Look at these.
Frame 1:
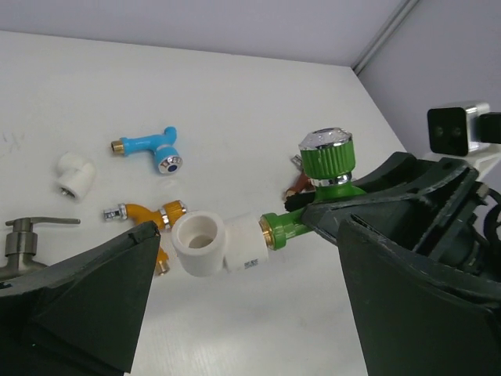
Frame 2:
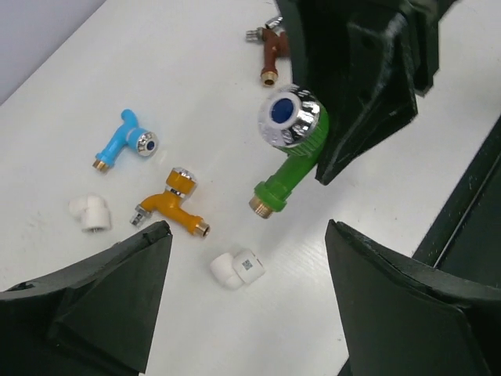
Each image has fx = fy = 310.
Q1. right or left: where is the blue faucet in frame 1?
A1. left

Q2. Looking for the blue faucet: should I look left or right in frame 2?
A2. left

